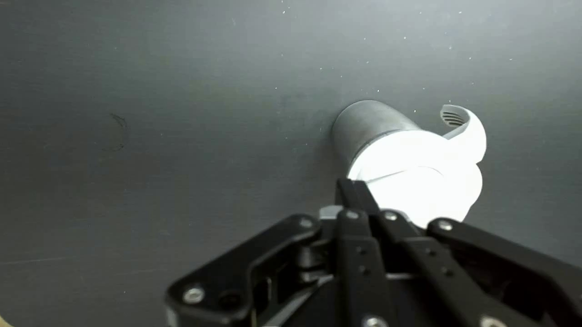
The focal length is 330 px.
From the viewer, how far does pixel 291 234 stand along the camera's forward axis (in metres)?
0.11

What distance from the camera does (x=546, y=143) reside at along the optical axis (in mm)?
450

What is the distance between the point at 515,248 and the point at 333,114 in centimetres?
36.7

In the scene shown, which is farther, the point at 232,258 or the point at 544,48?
the point at 544,48

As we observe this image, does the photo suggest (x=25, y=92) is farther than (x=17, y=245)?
No

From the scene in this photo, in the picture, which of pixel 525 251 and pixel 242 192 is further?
pixel 242 192

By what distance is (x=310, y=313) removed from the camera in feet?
0.27

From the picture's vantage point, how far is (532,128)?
44.6 cm

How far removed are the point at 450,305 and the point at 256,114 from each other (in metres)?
0.42

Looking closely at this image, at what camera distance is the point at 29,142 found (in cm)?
51.1

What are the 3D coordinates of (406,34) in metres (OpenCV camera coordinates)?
(0.145, -0.167, 0.426)

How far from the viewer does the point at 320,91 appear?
17.90 inches

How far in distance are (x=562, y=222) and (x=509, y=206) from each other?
79mm

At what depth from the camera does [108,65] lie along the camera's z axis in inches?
18.44

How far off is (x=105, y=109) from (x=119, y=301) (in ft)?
1.10

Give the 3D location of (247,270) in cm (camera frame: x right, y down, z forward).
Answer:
(-1.3, 3.0, 9.5)

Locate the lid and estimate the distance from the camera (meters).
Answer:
(418,195), 0.225 meters

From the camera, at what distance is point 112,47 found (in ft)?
1.51
